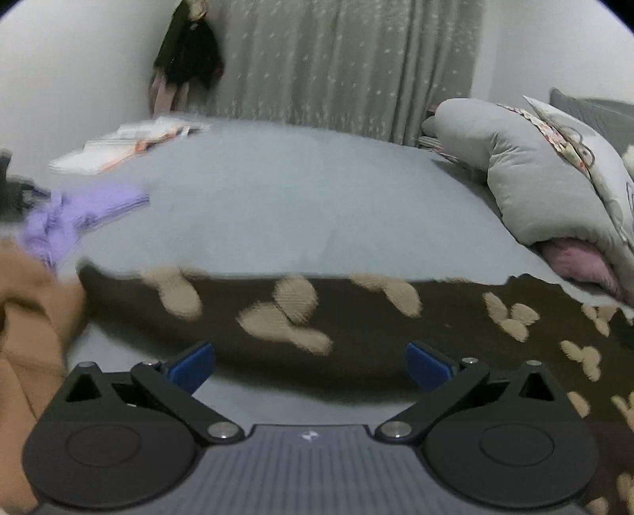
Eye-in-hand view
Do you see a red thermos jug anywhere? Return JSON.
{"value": false}
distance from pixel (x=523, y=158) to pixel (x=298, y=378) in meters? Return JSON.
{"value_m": 0.709}
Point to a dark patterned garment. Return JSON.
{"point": [357, 317]}
